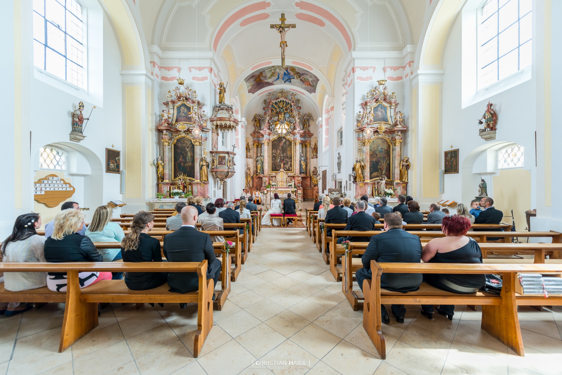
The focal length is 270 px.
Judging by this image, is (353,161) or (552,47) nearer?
(552,47)

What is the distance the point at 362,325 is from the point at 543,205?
4102 millimetres

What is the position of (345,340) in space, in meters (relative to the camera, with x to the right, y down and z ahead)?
(0.60, 1.42, 2.50)

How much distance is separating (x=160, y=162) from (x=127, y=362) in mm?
8669

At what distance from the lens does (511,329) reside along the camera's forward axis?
232 cm

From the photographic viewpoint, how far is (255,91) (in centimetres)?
1908

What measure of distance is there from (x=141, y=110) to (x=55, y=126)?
313 cm

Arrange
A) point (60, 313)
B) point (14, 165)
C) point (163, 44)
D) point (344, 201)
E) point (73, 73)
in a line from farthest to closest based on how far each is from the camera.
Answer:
point (163, 44)
point (73, 73)
point (344, 201)
point (14, 165)
point (60, 313)

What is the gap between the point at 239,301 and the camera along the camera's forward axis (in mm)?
3314

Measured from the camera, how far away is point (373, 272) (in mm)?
2383

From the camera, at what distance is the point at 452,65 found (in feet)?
28.6

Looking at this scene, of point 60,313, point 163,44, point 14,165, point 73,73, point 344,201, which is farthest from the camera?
point 163,44

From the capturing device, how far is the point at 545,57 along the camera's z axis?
4508 millimetres

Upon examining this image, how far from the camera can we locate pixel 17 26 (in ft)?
14.4

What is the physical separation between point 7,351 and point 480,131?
953 cm

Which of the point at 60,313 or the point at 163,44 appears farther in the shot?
the point at 163,44

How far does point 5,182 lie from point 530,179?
1039 centimetres

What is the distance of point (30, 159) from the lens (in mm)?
4781

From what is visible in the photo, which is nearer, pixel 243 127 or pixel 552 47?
pixel 552 47

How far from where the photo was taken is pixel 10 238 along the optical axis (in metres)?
2.66

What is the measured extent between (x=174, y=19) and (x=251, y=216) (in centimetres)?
857

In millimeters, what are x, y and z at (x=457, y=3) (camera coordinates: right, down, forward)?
(5374, -5602, 8148)

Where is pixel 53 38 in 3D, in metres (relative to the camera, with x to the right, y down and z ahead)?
(-5.63, -3.70, 6.64)
